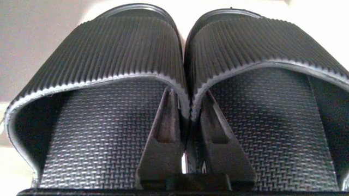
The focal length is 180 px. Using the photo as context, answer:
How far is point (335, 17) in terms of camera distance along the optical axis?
0.26 meters

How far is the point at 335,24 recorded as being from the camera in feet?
0.88

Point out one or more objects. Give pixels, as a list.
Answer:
- black slippers (120, 64)
